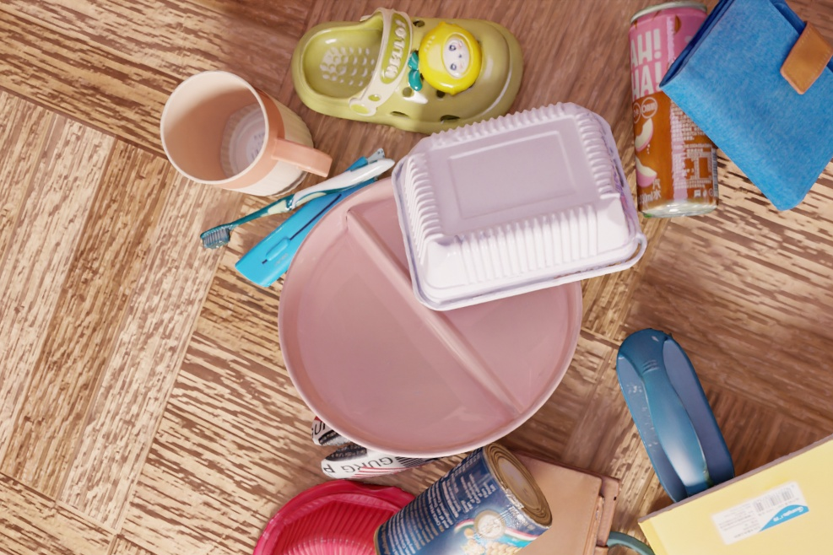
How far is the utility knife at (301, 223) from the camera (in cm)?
64.5
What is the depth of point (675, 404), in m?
0.54
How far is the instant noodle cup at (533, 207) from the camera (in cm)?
56.2
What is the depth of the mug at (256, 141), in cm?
60.5
